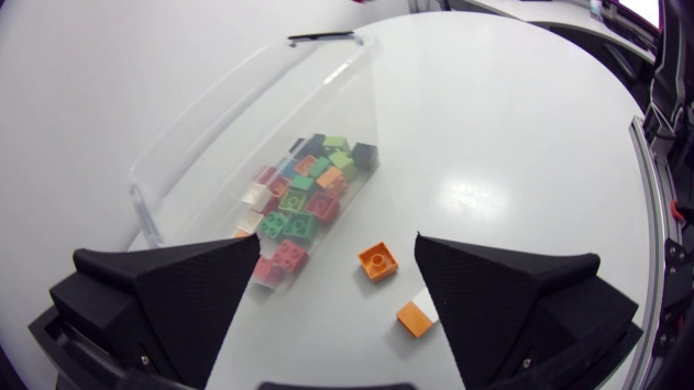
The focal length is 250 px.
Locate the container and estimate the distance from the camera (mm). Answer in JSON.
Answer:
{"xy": [215, 119], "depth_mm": 276}

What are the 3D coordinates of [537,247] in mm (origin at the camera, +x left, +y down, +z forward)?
(-219, 65, 222)

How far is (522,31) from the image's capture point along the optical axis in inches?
19.95

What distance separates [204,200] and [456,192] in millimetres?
329

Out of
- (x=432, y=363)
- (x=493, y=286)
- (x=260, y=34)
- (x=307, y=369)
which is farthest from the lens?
(x=260, y=34)

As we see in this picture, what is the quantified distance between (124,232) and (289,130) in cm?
53.8

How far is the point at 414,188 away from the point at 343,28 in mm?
760

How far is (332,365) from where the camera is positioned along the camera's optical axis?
216 millimetres

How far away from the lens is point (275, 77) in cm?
32.4

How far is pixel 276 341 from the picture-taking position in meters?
0.24

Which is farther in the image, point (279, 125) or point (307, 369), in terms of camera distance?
point (307, 369)

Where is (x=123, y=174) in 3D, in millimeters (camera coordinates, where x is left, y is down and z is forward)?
(470, -33, 368)

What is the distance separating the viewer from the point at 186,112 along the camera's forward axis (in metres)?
0.24

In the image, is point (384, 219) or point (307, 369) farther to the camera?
point (384, 219)

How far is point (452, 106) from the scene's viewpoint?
1.263 ft

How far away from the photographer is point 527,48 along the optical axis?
444 millimetres

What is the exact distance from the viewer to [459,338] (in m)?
0.07

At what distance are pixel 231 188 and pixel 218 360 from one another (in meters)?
0.26

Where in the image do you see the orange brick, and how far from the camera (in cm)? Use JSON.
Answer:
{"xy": [377, 262], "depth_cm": 26.1}
